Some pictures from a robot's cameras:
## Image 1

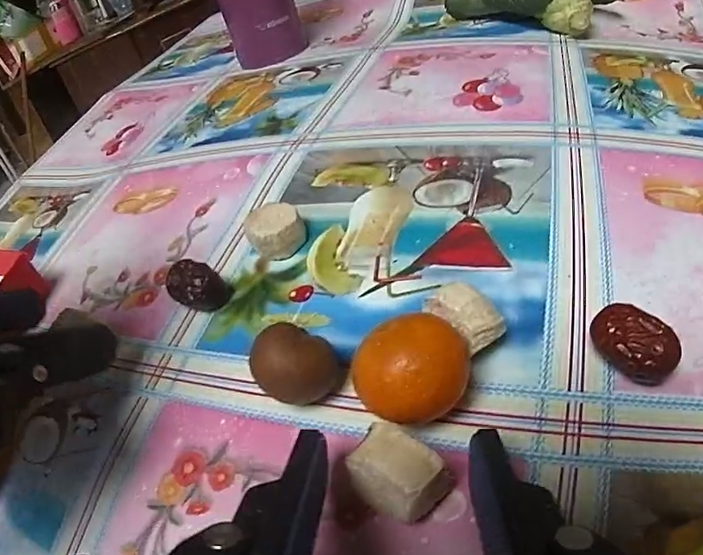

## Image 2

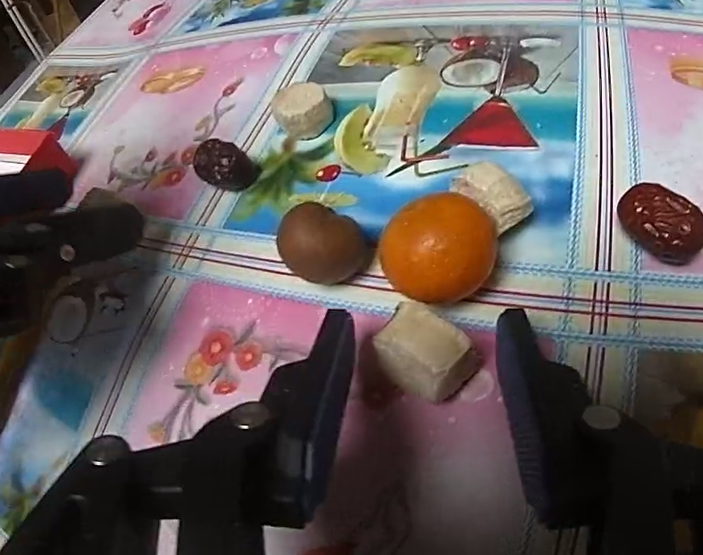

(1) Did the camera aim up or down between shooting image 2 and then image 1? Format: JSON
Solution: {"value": "up"}
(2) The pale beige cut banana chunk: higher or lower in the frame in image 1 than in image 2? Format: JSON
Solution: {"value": "lower"}
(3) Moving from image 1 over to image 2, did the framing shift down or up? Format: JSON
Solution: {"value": "down"}
